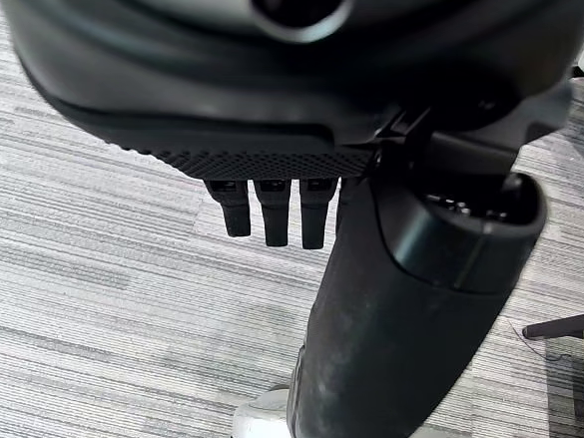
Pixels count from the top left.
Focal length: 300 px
[request] Checking: how far is point column 217, row 119 from my camera right now, in cm? Answer in JSON.
[reply] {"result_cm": 5.7}
[request] Which of point column 440, row 418 and point column 348, row 184 is at the greater distance from the camera? Answer in JSON.
[reply] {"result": "point column 440, row 418"}
[request] Between point column 305, row 37 and point column 56, row 287, what's closest to the camera? Answer in JSON.
[reply] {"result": "point column 305, row 37"}
[request] From where this photo was taken, how far away is point column 289, row 318, in cm? Answer in JSON.
[reply] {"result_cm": 51.3}
